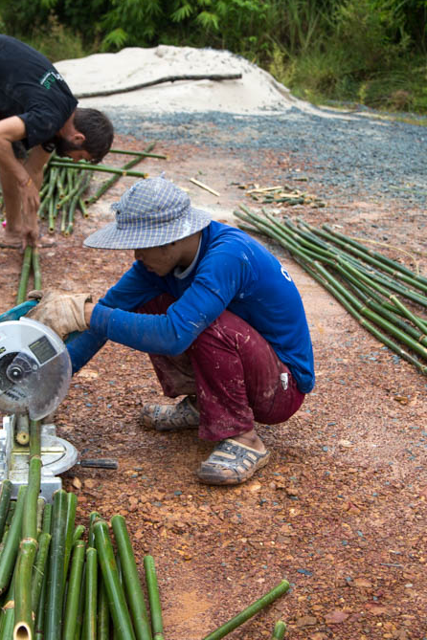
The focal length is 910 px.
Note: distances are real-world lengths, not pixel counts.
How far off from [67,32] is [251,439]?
32.1ft

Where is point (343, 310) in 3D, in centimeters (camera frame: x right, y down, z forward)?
(62, -5, 437)

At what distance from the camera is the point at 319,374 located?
371 centimetres

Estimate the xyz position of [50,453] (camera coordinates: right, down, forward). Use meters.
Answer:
(-0.48, 0.39, 2.65)

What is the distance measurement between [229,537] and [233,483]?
26 centimetres

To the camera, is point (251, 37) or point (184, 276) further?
point (251, 37)

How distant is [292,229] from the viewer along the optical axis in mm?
5148

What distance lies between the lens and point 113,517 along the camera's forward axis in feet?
7.86

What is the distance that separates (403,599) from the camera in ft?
7.78

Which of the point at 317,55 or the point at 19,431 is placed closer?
the point at 19,431

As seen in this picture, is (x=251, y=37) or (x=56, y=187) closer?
(x=56, y=187)

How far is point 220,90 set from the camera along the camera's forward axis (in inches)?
368

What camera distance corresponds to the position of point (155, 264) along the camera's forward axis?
2.64 meters

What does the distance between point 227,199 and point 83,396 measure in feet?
9.23

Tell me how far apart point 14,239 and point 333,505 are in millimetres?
2858

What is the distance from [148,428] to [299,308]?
743 mm

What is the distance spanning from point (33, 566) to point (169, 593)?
0.44 meters

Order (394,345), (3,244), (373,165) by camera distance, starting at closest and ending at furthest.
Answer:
(394,345)
(3,244)
(373,165)

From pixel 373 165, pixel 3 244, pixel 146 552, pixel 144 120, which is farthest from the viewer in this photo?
pixel 144 120

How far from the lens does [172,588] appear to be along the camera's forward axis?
238 cm

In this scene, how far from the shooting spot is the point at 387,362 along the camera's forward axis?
3.83 meters

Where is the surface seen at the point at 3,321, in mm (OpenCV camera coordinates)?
(-588, 5, 2522)

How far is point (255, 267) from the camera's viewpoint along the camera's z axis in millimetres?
2714
